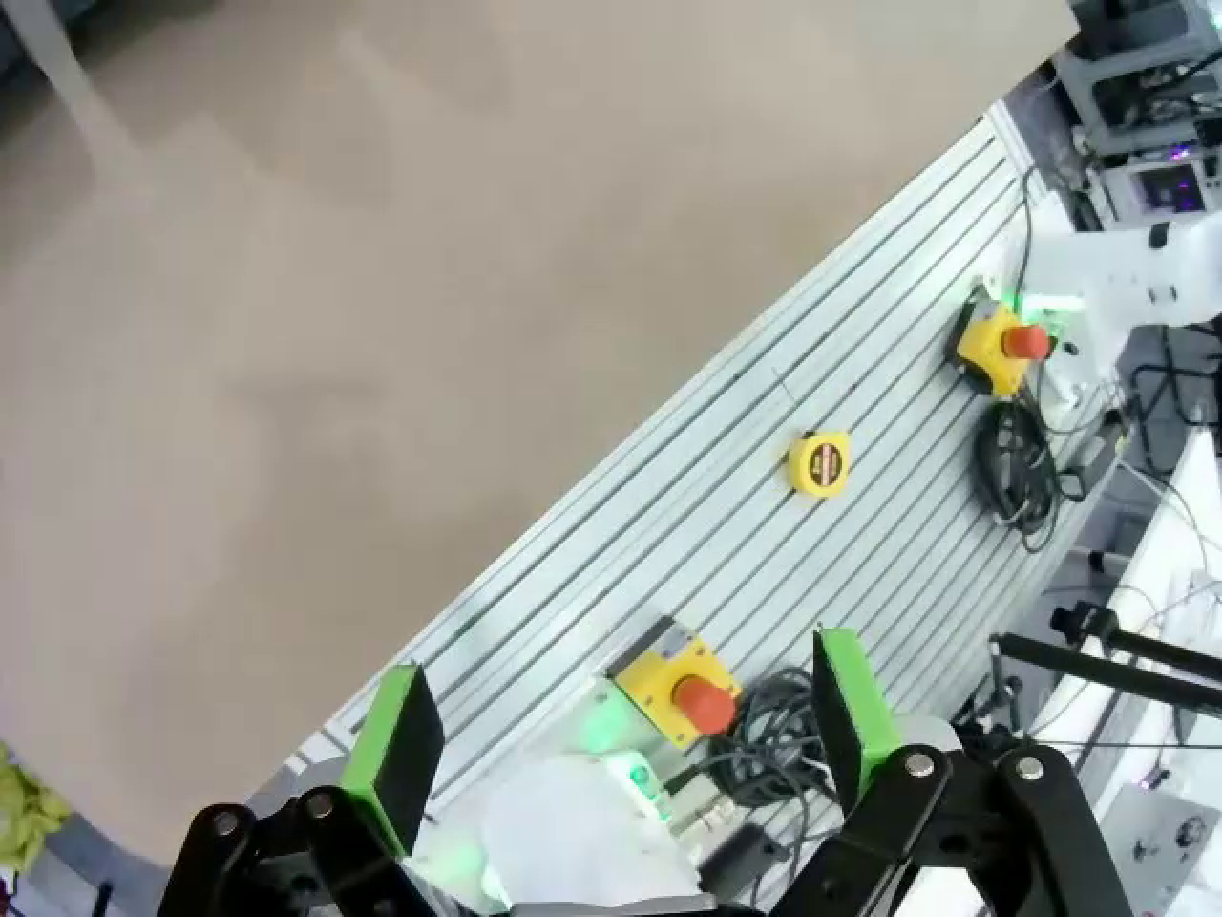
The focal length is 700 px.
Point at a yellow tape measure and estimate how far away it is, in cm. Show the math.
Position in the image: (820, 465)
Endpoints: (818, 430), (818, 497)
Size in the image = 497 - 430 = 67 px
Physical size ~ 6.0 cm
Depth = focal length * physical size / size in the image = 700 * 6.0 / 67 = 62.7 cm
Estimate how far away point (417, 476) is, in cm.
36.2
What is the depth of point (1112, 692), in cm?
75.7
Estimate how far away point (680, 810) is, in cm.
55.4
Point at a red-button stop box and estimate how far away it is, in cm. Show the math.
Position in the image: (678, 692)
Endpoints: (648, 715), (712, 655)
Size in the image = sqrt((712 - 648)**2 + (715 - 655)**2) = 88 px
Physical size ~ 7.2 cm
Depth = focal length * physical size / size in the image = 700 * 7.2 / 88 = 57.3 cm
